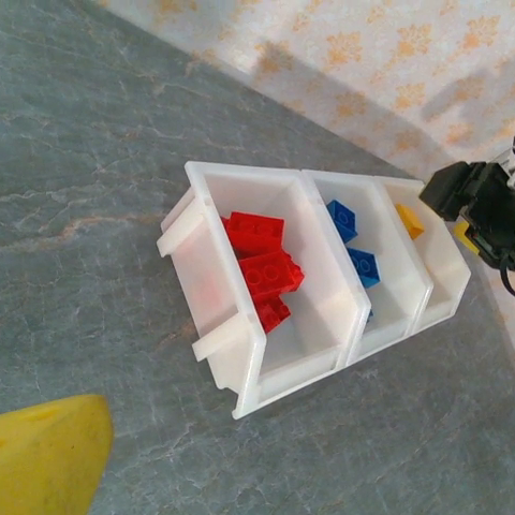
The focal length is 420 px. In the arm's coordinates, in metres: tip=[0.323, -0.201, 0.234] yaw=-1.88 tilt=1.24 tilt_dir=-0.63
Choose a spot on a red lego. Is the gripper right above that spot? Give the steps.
Red lego: at (255, 235)
Where the gripper would land: (43, 513)
Error right in the picture ≈ 0.077 m
Error up in the picture ≈ 0.202 m
Picture right, in the arm's axes = (cos(yaw), sin(yaw)) = (cos(-1.88), sin(-1.88)) = (-0.304, -0.953)
Picture up, in the arm's axes = (-sin(yaw), cos(yaw)) = (0.953, -0.304)
Move = error right × picture right + error up × picture up = 0.077 × (-0.304, -0.953) + 0.202 × (0.953, -0.304) = (0.169, -0.135) m
New position = tip + move = (0.323, -0.201) + (0.169, -0.135) = (0.492, -0.336) m
Distance to move = √(0.169² + (-0.135)²) = 0.216 m
Lined up (within 0.02 m)? 0.216 ≥ 0.02, so no
